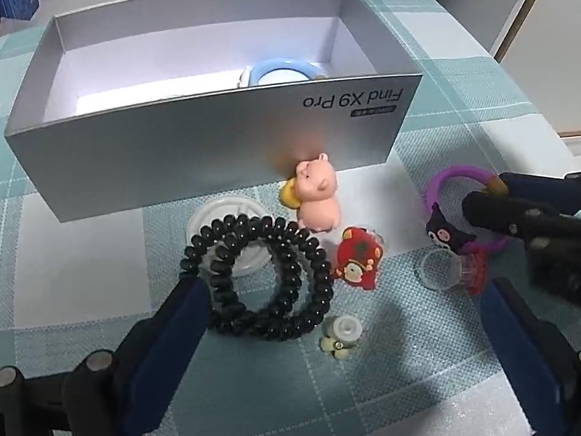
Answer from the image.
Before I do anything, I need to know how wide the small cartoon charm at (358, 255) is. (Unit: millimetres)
Around 19 millimetres, I'd say.
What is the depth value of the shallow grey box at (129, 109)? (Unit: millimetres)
Approximately 118 millimetres.
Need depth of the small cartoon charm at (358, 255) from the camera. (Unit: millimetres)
Estimated at 155 millimetres.
